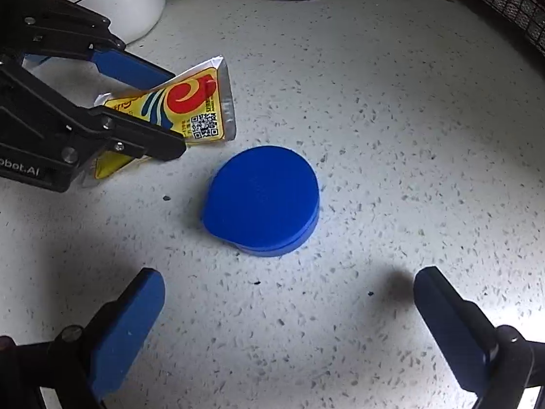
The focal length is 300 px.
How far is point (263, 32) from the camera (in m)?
0.20
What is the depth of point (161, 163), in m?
0.16
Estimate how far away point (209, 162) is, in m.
0.15
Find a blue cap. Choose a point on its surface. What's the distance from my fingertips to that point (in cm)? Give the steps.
Where the fingertips would meet: pixel (293, 264), depth ≈ 12.9 cm
Blue cap: pixel (262, 206), depth ≈ 11.8 cm
Ahead = object depth - fingertip depth = 11.8 - 12.9 = -1.1 cm
Right of the fingertips ≈ -1.2 cm
Down from the fingertips ≈ -2.7 cm
Total distance = √(ahead² + right² + down²) = √((-1.1)² + (-1.2)² + (-2.7)²) = 3.2 cm
